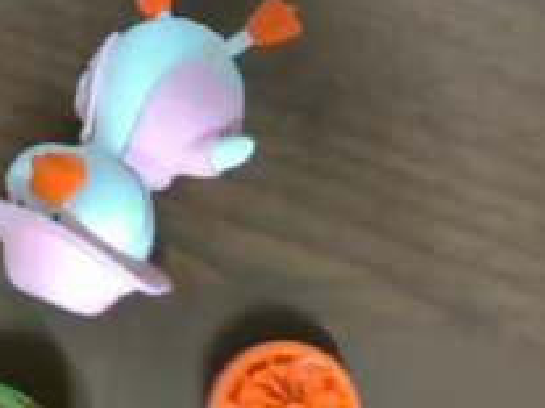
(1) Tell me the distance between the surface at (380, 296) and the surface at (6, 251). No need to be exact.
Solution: 14 cm
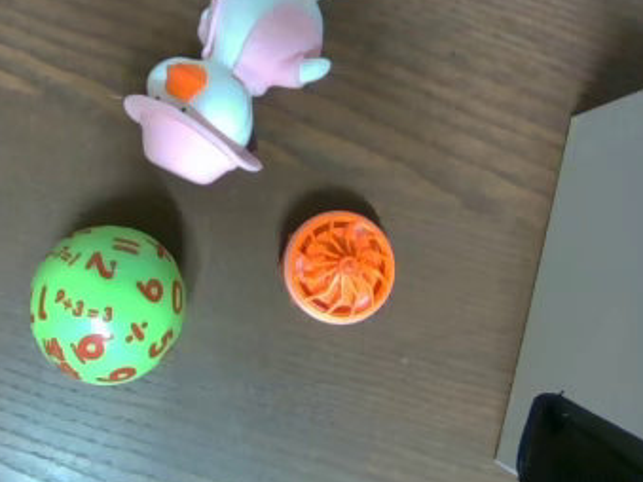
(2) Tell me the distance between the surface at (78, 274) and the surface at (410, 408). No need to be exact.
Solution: 18 cm
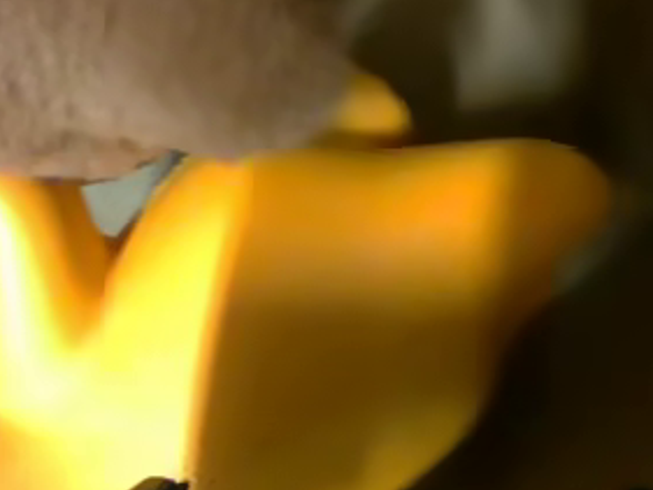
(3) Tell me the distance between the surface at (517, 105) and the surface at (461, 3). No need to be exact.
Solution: 3 cm
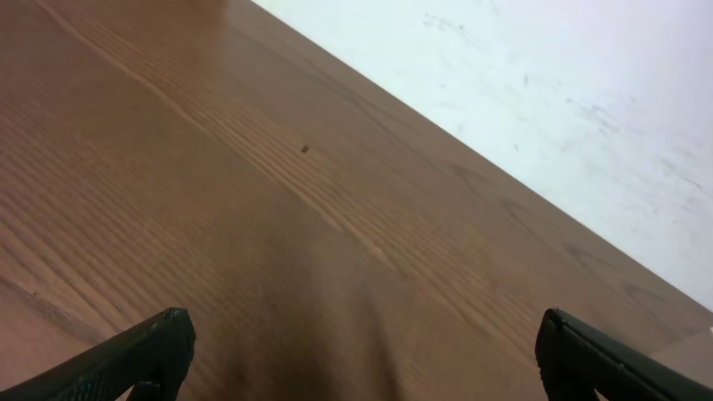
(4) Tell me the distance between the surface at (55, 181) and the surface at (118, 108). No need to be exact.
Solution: 10 cm
